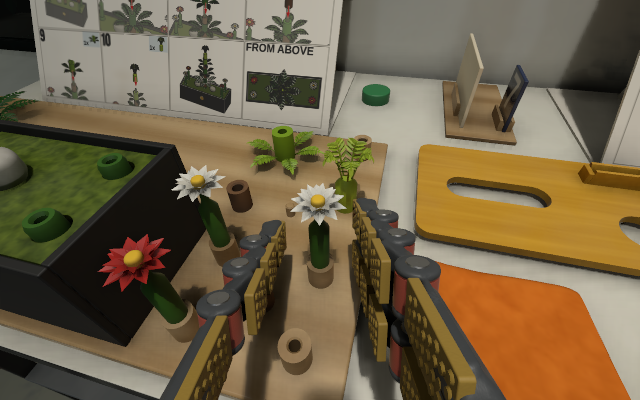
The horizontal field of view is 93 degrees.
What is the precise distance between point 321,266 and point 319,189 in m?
0.056

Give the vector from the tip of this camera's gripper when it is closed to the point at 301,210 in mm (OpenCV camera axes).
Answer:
(-9, -21, -6)

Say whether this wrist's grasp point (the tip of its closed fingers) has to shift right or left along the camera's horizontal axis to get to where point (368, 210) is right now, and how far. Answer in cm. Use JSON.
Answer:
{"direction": "right", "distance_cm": 2.6}

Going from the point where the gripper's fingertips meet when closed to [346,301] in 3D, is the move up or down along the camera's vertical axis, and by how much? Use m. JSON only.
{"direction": "down", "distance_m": 0.041}

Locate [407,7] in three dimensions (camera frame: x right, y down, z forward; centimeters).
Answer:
(12.0, -26.5, 41.8)

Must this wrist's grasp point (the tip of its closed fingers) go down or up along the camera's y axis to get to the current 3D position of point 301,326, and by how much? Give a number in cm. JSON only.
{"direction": "down", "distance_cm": 5.3}

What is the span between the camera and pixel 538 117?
381 millimetres

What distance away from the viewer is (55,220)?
150mm

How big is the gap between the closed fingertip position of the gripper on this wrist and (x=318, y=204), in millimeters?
26

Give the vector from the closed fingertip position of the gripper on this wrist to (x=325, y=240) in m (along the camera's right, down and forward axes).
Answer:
(0.004, -0.003, 0.011)

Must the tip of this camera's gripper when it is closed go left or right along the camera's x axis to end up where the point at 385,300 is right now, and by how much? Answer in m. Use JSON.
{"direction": "right", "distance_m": 0.024}

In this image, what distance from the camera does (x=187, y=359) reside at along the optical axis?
0.081 m

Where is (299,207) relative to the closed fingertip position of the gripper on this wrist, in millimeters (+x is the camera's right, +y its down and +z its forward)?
(-10, -22, -5)

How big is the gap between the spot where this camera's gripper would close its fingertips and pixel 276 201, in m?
0.113

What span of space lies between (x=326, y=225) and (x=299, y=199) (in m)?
0.023

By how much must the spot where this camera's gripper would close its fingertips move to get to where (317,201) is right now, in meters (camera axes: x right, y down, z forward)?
(-0.001, -0.026, -0.008)

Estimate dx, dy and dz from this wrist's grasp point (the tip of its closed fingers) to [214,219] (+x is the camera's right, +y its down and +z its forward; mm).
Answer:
(-66, -14, 25)

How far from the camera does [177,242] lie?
0.214 m

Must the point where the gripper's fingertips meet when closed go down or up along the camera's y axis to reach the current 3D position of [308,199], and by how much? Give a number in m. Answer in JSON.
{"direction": "up", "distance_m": 0.027}
